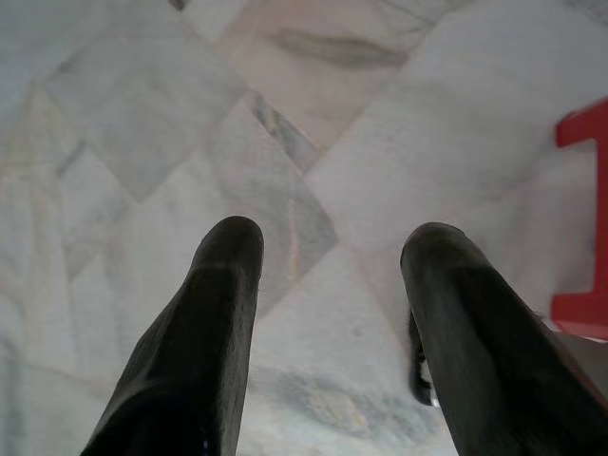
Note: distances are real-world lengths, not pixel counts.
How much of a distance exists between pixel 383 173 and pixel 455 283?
0.608 metres

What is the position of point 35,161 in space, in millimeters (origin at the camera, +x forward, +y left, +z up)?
(865, 607, 145)

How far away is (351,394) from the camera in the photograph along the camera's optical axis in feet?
2.092

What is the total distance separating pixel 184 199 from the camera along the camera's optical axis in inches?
29.89

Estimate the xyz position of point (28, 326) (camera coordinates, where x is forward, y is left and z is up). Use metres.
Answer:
(0.838, 0.606, -0.223)

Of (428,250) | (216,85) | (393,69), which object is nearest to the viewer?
(428,250)

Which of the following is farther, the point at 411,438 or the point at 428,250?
the point at 411,438

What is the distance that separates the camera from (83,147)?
33.40 inches

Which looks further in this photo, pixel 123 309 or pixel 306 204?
pixel 123 309

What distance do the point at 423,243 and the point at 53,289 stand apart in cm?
94.4

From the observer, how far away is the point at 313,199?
2.251 ft

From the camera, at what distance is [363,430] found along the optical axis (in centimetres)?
62.8

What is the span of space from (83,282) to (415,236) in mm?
880

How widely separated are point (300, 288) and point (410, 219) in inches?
8.77

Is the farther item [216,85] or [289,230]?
[216,85]

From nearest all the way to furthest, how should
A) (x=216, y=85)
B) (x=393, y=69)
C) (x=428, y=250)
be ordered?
(x=428, y=250), (x=393, y=69), (x=216, y=85)

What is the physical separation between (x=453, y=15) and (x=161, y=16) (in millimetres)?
610

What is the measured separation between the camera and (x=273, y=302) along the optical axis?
0.681 metres

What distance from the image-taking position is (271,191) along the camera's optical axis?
70.6cm

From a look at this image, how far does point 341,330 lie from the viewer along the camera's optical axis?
65.1cm

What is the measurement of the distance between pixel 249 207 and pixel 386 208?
24.8cm

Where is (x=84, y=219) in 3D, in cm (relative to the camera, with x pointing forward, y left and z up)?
(82.9, 47.7, 1.1)

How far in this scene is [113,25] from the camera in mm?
861
